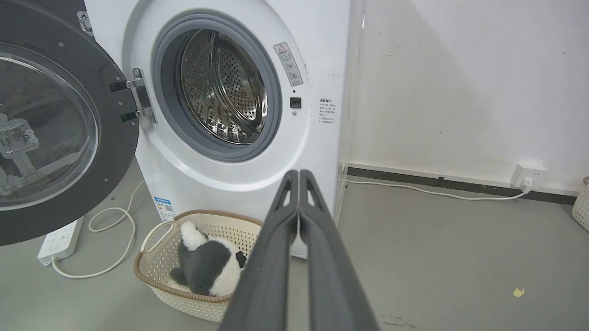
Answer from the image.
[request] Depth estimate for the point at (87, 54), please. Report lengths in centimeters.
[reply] It's about 44.7 centimetres away.
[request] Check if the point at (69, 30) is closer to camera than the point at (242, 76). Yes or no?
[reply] Yes
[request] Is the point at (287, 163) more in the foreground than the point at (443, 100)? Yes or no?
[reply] Yes
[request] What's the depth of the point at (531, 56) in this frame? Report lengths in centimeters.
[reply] 67.7 centimetres or so.
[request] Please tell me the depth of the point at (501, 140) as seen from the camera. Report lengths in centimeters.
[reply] It's roughly 81.6 centimetres from the lens.
